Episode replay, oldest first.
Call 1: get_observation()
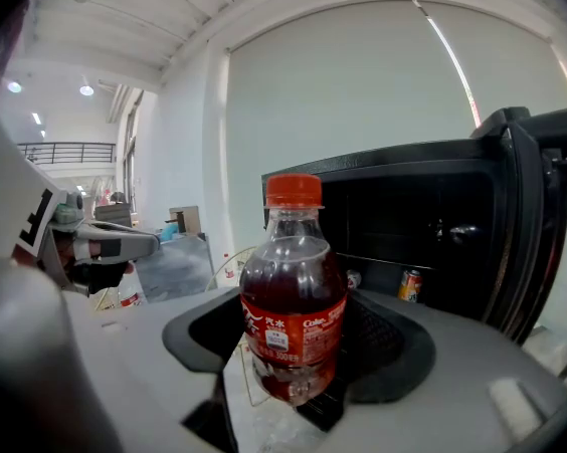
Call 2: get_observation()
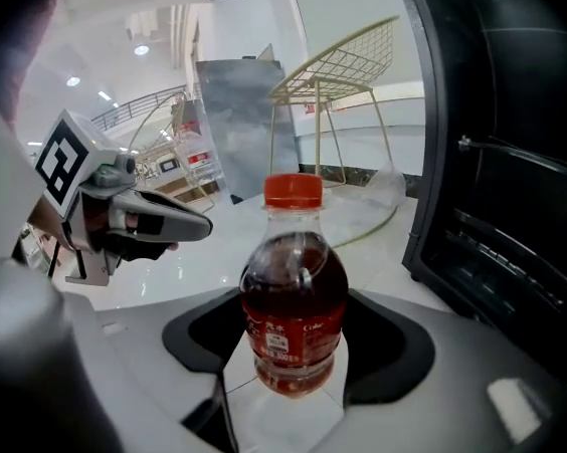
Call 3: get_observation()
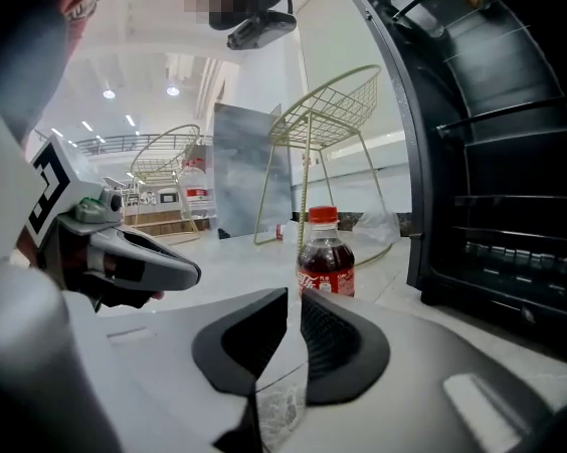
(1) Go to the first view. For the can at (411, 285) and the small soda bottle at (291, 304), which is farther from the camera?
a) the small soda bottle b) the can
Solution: b) the can
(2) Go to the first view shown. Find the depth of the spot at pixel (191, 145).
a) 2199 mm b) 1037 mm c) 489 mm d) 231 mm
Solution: b) 1037 mm
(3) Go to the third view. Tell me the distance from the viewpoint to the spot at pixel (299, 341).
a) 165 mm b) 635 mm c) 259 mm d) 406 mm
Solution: a) 165 mm
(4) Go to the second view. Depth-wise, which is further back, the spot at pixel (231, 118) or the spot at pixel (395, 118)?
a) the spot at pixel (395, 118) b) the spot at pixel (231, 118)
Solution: b) the spot at pixel (231, 118)
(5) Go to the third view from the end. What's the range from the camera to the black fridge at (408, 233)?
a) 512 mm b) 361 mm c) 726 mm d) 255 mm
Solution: b) 361 mm
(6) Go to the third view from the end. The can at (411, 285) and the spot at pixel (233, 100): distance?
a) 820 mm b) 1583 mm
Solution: b) 1583 mm
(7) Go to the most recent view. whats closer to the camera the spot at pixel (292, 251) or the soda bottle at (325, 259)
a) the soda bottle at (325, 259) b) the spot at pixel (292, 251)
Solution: a) the soda bottle at (325, 259)
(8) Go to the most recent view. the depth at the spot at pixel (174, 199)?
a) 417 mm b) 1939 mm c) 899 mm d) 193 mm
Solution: b) 1939 mm
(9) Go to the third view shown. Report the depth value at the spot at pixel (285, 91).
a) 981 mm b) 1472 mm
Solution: a) 981 mm
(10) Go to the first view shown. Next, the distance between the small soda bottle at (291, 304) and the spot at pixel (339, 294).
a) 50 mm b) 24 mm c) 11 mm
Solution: b) 24 mm
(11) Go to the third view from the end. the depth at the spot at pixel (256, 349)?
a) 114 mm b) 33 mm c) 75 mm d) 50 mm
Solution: c) 75 mm
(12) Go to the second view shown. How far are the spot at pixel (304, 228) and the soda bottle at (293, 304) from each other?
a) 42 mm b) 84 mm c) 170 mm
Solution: a) 42 mm
